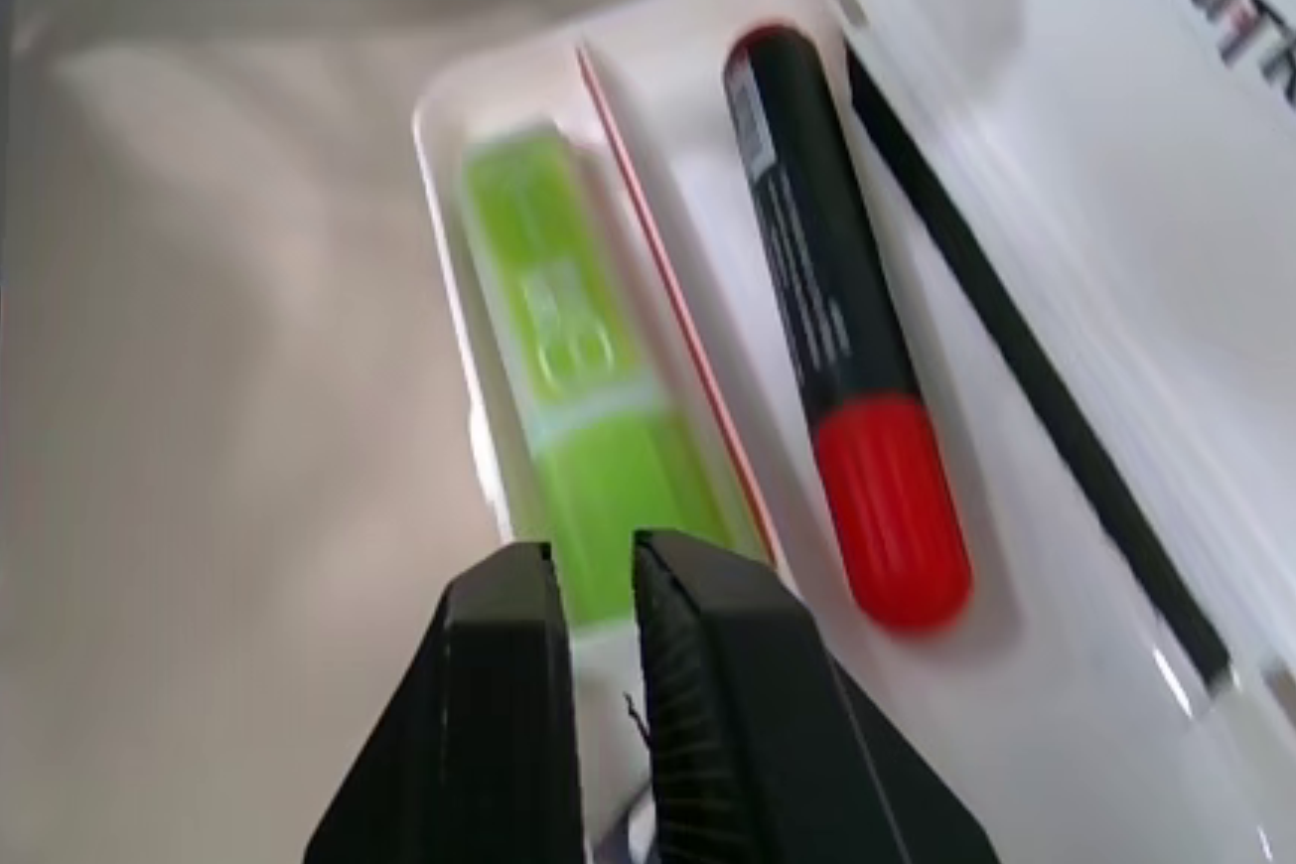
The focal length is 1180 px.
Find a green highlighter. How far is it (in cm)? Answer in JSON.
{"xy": [618, 463], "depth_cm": 16.9}
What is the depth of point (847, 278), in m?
0.175
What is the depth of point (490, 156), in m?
0.211
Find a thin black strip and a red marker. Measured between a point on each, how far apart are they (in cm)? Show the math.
Thin black strip: at (1082, 454), depth ≈ 16.1 cm
Red marker: at (877, 448), depth ≈ 16.0 cm
Offset in the image plane ≈ 2.9 cm
Depth offset = 16.1 - 16.0 = 0.1 cm
Distance = sqrt(offset in the image plane^2 + depth offset^2) = sqrt(2.9^2 + 0.1^2) = 2.9 cm
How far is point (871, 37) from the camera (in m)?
0.200
